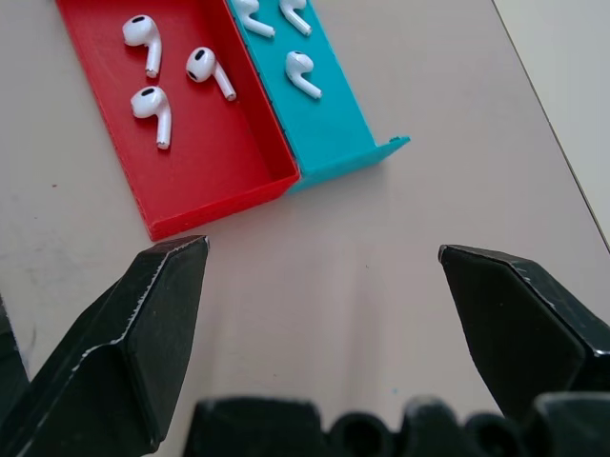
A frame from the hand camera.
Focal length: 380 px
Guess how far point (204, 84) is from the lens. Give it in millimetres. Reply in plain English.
From the lens, point (204, 84) is about 210 millimetres away.
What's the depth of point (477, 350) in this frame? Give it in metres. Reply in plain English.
From where the picture was taken, point (477, 350) is about 0.085 metres away.
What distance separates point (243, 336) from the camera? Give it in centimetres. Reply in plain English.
Measured from the camera, point (243, 336) is 18.4 centimetres away.
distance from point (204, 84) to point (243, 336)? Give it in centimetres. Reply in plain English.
The straight-line distance between point (204, 84) and point (243, 336) is 13.9 centimetres.
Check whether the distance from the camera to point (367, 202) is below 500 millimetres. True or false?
true
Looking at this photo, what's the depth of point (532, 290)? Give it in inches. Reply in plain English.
The estimated depth of point (532, 290) from the camera is 2.7 inches.
